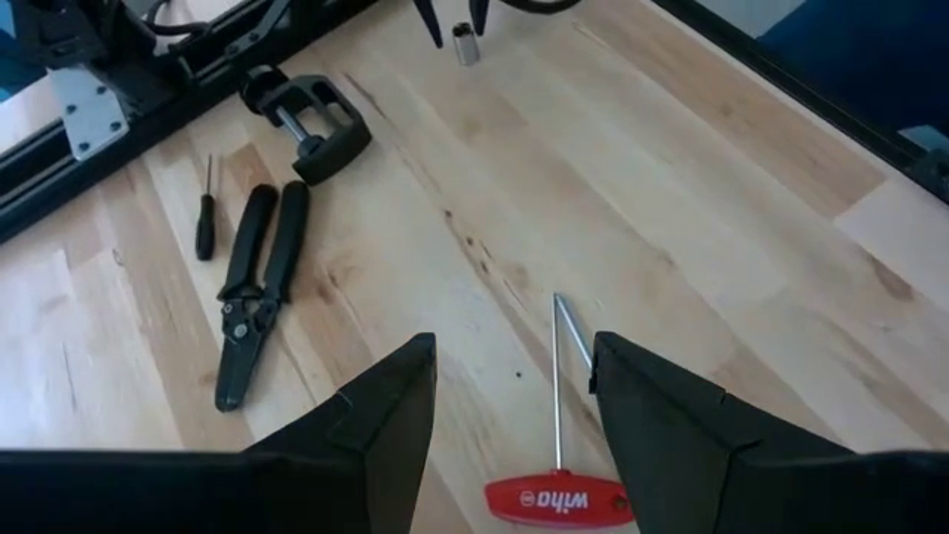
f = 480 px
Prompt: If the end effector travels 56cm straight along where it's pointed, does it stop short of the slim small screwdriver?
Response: no

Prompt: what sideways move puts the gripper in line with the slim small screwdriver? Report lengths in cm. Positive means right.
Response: -21.4

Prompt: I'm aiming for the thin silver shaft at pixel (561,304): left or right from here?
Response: right

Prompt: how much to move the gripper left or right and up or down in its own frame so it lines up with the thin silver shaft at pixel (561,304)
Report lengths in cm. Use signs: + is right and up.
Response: (3.9, -6.0)

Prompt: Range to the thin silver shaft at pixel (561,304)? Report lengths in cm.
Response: 28.4

